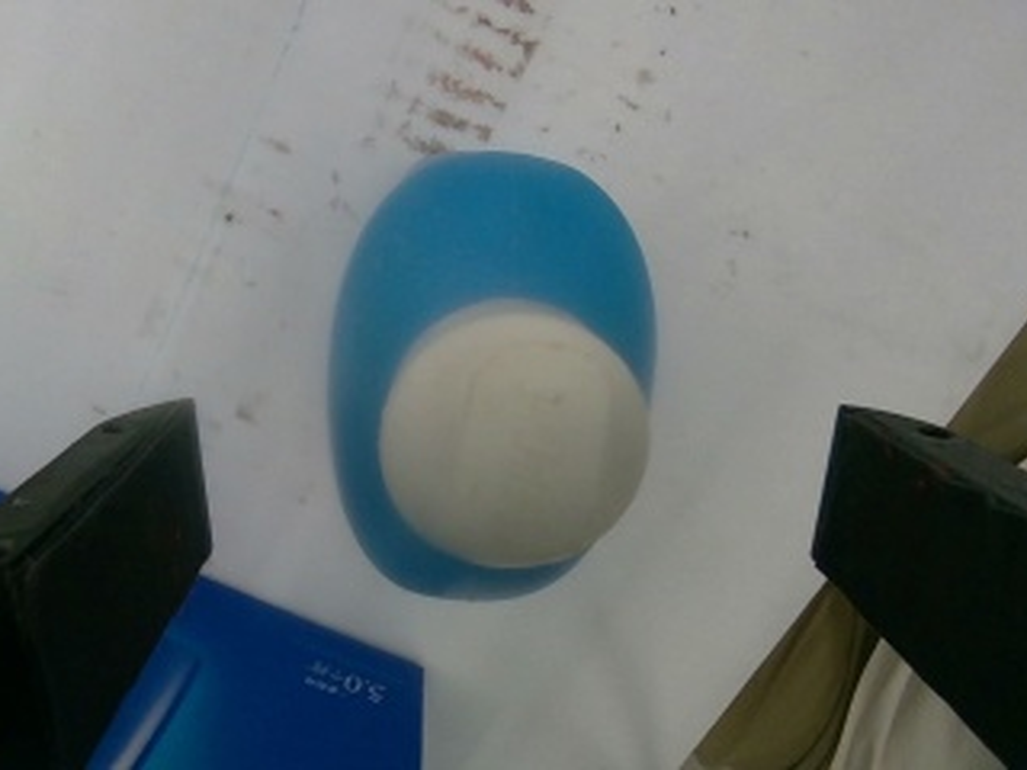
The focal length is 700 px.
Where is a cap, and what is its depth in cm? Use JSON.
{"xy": [515, 437], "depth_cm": 7.2}
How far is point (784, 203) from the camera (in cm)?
26.0
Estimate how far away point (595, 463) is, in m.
0.074
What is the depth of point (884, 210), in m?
0.261
